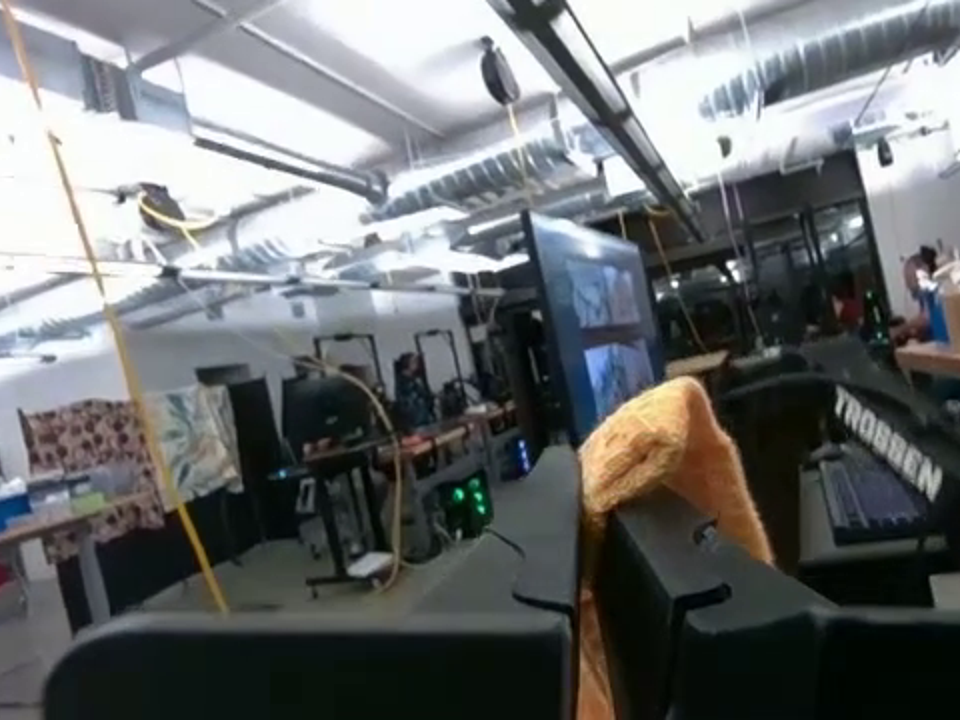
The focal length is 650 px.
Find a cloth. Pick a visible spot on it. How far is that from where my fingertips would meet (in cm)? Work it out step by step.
Where the fingertips would meet: at (591, 479), depth: about 11.0 cm
Cloth: at (191, 411), depth: about 580.3 cm
Ahead = object depth - fingertip depth = 580.3 - 11.0 = 569.3 cm
Right of the fingertips: about -307.5 cm
Down from the fingertips: about 38.1 cm
Straight-line distance = sqrt(ahead^2 + right^2 + down^2) = sqrt(569.3^2 + (-307.5)^2 + 38.1^2) = 648.2 cm
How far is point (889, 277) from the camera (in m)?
5.303
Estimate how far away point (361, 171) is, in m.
4.830
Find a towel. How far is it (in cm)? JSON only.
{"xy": [657, 447], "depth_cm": 9.1}
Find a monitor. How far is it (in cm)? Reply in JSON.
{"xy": [595, 291], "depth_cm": 127.0}
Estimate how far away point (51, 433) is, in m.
4.754
